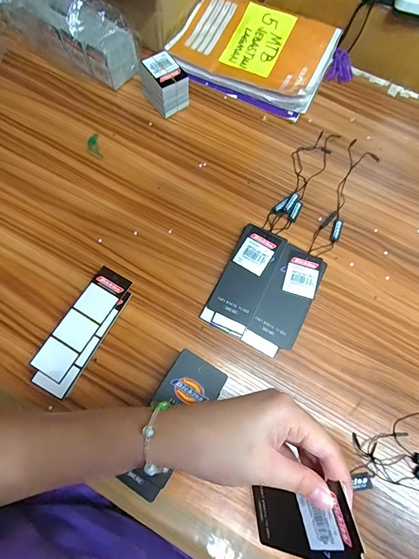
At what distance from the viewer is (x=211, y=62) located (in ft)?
1.584

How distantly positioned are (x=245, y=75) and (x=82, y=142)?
0.768 feet

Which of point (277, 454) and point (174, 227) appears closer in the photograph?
point (277, 454)

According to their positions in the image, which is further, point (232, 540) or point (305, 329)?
point (305, 329)

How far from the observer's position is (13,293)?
378 millimetres

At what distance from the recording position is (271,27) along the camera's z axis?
494mm

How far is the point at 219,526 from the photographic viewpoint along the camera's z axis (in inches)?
12.42

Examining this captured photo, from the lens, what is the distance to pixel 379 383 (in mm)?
362

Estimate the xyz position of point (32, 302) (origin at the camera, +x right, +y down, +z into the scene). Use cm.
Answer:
(-18.6, 2.5, 37.4)

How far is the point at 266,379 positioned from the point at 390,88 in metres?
0.436

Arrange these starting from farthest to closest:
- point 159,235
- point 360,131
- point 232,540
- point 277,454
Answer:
point 360,131 → point 159,235 → point 232,540 → point 277,454

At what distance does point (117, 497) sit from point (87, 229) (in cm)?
27.2

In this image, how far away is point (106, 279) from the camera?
1.223ft

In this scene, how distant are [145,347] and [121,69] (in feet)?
1.172

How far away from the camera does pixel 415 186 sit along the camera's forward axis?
1.442 feet

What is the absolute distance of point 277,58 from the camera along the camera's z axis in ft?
1.588

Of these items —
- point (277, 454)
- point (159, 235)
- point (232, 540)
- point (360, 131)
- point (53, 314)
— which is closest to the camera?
point (277, 454)

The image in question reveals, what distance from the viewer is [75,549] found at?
28.0cm

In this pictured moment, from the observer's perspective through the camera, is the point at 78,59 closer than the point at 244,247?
No

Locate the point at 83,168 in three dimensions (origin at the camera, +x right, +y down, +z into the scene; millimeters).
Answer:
(-155, -136, 435)

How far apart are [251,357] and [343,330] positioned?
0.339 ft

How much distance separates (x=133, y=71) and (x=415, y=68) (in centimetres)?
38.6

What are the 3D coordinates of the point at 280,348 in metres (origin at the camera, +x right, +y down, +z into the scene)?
(0.074, 0.071, 0.369)
